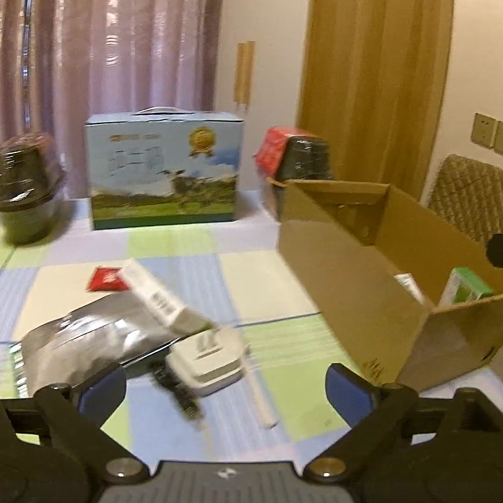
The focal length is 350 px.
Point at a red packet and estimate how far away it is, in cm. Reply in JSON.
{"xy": [108, 278], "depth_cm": 46.1}
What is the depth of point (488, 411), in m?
0.070
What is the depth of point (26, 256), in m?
0.520
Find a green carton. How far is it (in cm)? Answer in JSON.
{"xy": [466, 290], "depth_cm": 33.4}
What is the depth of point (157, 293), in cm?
37.3
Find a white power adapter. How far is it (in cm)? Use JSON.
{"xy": [210, 365], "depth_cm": 33.8}
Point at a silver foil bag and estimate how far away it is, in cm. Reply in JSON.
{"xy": [80, 346], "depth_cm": 32.3}
